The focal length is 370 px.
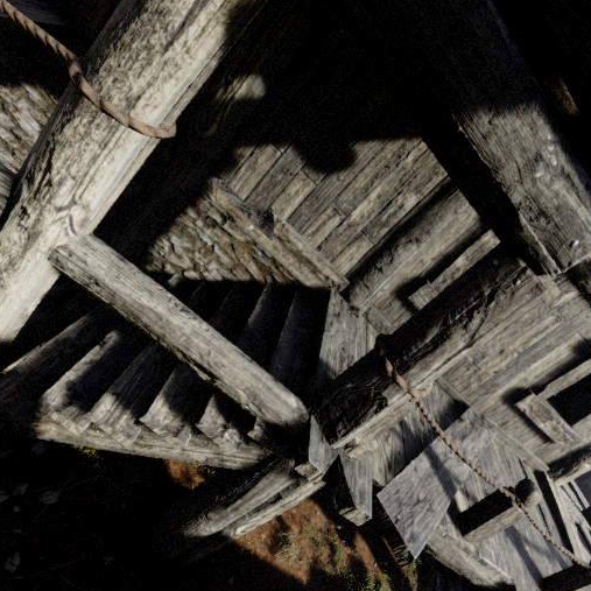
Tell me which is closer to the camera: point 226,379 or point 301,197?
point 226,379

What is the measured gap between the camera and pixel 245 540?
4.46 metres

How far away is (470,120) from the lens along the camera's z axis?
5.71 feet

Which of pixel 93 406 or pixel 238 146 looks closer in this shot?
pixel 93 406

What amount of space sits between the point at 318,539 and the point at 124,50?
18.4 feet

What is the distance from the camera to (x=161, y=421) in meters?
2.71

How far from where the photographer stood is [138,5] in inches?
67.1

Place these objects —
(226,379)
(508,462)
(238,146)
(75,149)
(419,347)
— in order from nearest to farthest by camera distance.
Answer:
(75,149) → (419,347) → (226,379) → (238,146) → (508,462)

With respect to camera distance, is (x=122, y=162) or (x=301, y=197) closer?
(x=122, y=162)

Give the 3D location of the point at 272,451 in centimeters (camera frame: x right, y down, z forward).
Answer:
(-16, 114, 269)

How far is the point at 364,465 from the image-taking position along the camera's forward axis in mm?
2824

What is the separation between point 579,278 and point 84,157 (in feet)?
16.7

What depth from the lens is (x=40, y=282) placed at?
2423 millimetres

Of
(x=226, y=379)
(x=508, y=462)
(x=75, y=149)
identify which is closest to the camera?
(x=75, y=149)

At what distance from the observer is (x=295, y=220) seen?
4.34m

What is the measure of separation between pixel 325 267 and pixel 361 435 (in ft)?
7.14

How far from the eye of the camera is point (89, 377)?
3072 millimetres

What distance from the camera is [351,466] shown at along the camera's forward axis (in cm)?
272

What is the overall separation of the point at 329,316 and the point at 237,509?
2.03m

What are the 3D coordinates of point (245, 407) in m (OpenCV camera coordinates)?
(-0.35, 0.81, 2.68)

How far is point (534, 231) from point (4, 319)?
129 inches

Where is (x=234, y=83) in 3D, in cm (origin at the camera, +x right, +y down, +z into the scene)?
(-56, -199, 364)

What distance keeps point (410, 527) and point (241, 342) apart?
82.2 inches
